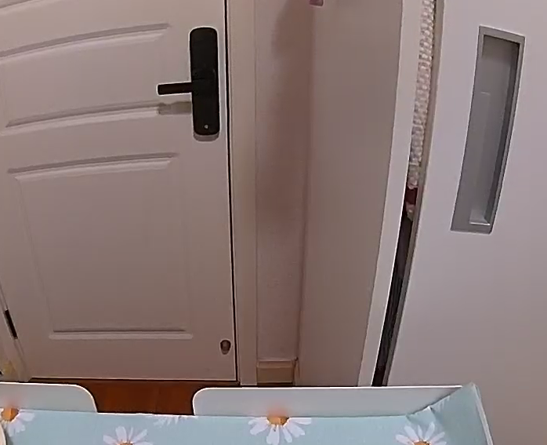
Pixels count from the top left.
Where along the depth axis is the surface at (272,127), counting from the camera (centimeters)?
~120.3 cm
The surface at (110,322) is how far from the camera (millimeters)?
~1431 mm
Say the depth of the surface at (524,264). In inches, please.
~18.5 in
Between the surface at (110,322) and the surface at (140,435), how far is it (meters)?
~1.090 m
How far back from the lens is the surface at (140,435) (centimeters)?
~41.6 cm
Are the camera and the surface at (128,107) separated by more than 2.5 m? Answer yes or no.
no
